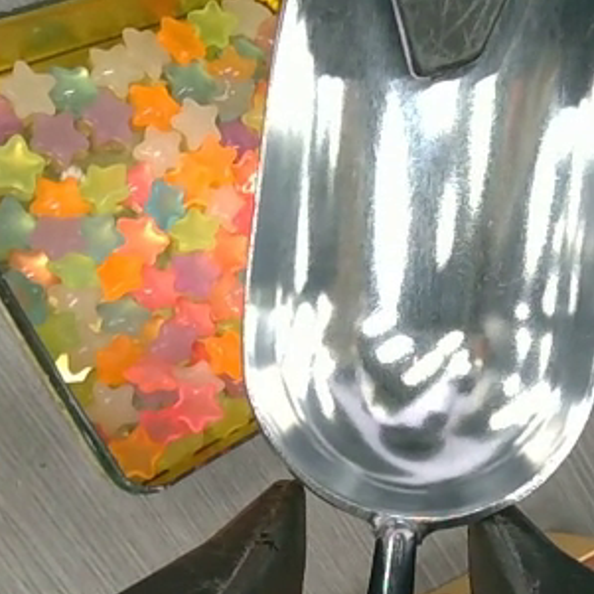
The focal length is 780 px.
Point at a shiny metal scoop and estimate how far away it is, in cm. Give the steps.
Location: (437, 237)
Endpoints: (247, 389), (585, 426)
Span in the image = √((585 - 247)² + (426 - 389)²) = 340 px
Real span ≈ 5.6 cm
Depth = focal length × real span / span in the image = 780 × 5.6 / 340 = 12.8 cm
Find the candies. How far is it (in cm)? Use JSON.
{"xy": [103, 237], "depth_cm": 31.0}
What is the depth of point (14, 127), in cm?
29.9
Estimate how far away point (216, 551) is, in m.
0.105
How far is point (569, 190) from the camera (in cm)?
12.8
